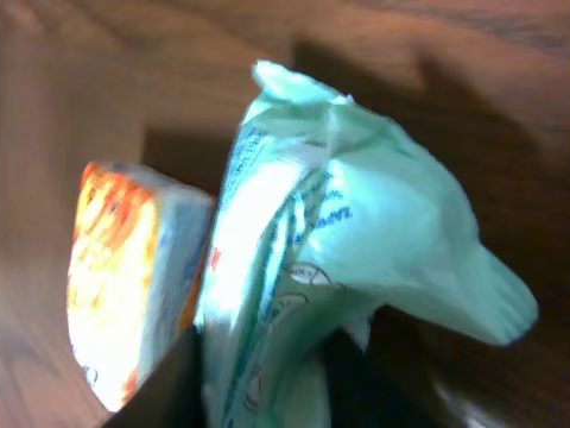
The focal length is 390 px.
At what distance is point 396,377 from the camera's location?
0.10 metres

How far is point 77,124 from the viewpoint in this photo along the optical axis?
0.609 ft

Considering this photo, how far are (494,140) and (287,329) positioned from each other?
60mm

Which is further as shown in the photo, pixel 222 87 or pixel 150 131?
pixel 150 131

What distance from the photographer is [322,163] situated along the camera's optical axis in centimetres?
7.1

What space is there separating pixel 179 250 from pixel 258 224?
1.88 inches

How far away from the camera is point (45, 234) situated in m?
0.21

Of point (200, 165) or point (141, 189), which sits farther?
point (200, 165)

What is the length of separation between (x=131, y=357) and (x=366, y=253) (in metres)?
0.08

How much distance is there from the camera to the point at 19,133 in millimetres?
227

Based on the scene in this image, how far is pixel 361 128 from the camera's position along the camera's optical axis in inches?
3.01

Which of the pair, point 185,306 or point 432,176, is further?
point 185,306

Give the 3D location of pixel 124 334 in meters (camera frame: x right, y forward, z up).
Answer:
(-0.048, 0.111, -0.036)

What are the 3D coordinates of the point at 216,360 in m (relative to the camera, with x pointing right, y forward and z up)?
(-0.013, 0.075, -0.029)

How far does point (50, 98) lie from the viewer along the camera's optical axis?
7.90 inches

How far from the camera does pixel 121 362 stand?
11.3cm

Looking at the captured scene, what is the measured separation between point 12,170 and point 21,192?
0.065 feet

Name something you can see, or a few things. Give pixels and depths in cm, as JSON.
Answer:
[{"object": "pale green packet", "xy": [354, 238], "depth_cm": 7.0}]
